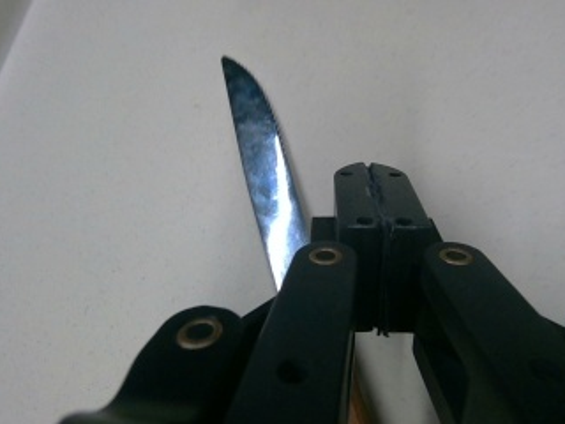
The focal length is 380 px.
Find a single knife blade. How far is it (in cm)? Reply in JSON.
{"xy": [265, 177], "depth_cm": 12.6}
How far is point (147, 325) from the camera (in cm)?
12.0
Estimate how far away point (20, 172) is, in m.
0.15
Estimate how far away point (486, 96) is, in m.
0.12
